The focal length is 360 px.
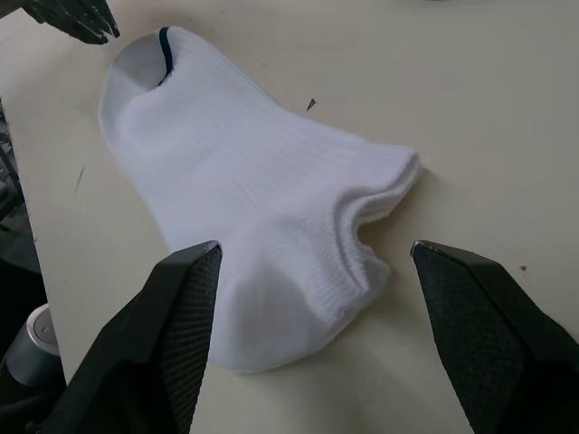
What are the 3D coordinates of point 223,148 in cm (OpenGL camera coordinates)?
(-3.1, 3.2, -16.9)

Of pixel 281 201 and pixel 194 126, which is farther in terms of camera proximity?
pixel 194 126

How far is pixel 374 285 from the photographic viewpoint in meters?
0.106

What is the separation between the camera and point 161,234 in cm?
16.7

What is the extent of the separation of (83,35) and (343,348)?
0.640ft

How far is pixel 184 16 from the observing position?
0.256 meters

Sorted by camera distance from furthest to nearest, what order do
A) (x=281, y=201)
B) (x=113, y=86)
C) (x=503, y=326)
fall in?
1. (x=113, y=86)
2. (x=281, y=201)
3. (x=503, y=326)

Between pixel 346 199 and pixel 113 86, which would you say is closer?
pixel 346 199

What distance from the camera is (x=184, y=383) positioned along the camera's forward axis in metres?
0.067

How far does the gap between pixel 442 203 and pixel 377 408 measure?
0.217 ft

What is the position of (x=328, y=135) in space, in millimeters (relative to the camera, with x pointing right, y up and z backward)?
(16, 33, -145)

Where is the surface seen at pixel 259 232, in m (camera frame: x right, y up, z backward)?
(-0.011, -0.007, -0.133)

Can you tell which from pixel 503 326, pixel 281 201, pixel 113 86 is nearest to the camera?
pixel 503 326

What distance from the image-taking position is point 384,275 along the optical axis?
109 mm

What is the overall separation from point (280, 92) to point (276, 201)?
6.8 cm

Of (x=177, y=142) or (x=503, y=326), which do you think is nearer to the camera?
(x=503, y=326)

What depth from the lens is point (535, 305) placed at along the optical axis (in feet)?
0.213

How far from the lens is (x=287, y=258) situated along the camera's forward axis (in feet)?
0.388

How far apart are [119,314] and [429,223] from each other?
0.093 m

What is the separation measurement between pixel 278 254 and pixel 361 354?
0.041 metres

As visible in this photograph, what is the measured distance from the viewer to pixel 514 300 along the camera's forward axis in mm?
66

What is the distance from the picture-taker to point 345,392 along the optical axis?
0.104m

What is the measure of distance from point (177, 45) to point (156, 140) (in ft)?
0.197
